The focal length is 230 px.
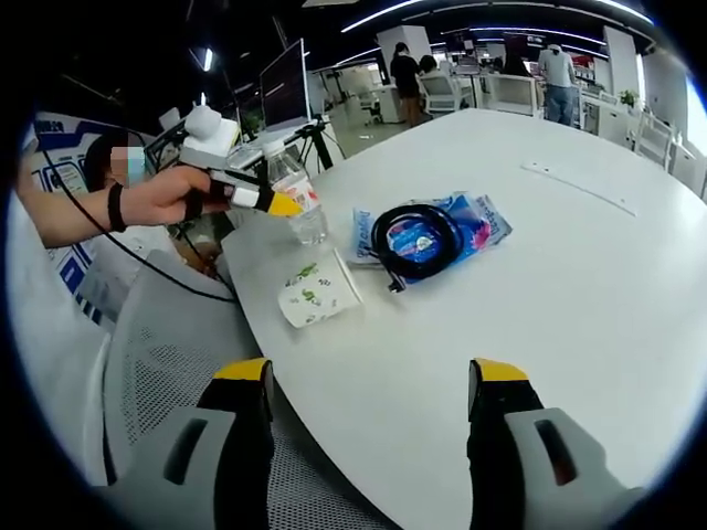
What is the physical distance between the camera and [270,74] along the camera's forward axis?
533 millimetres

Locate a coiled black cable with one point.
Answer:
[414,237]

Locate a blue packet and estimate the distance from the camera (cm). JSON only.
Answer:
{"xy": [475, 221], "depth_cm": 26.4}

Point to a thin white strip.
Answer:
(576, 182)

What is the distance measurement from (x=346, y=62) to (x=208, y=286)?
5504 mm

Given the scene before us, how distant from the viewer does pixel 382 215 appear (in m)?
0.29

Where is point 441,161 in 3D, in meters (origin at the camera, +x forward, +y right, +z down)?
(0.480, 0.178, -0.221)

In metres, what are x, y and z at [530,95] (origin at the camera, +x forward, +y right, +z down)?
(1.208, 1.416, -1.380)

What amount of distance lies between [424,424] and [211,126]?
1.191 ft

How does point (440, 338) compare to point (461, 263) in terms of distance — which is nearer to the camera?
point (440, 338)

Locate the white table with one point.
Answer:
(574, 287)

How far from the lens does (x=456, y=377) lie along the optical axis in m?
0.17

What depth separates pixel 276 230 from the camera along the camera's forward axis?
0.45m

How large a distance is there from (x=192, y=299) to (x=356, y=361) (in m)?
0.23

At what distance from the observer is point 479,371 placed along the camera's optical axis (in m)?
0.09

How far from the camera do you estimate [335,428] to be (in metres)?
0.17

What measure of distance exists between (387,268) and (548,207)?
296 millimetres

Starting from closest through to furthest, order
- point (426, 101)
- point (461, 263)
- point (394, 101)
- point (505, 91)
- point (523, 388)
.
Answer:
point (523, 388) < point (461, 263) < point (505, 91) < point (426, 101) < point (394, 101)

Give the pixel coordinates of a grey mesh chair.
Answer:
[166,375]

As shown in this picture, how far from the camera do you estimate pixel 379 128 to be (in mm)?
3700

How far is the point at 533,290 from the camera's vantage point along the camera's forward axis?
0.21 meters

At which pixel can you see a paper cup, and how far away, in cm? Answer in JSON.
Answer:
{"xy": [318, 290], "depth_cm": 22.8}

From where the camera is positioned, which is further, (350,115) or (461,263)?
(350,115)
